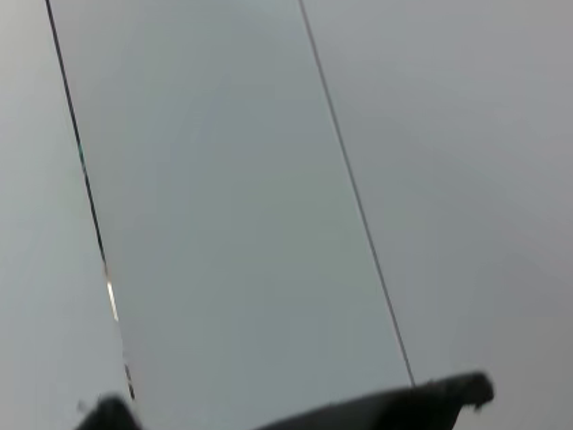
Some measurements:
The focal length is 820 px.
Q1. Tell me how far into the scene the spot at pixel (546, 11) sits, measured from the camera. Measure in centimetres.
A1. Close to 58.0cm.

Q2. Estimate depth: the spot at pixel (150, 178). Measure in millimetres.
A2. The spot at pixel (150, 178) sits about 912mm away.

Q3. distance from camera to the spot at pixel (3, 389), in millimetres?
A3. The camera is 861mm from the spot at pixel (3, 389).

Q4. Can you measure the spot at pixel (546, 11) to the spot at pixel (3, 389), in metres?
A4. Somewhere around 0.641m.

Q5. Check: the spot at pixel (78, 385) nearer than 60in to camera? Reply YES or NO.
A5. YES

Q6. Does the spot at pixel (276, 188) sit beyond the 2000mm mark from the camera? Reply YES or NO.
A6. NO

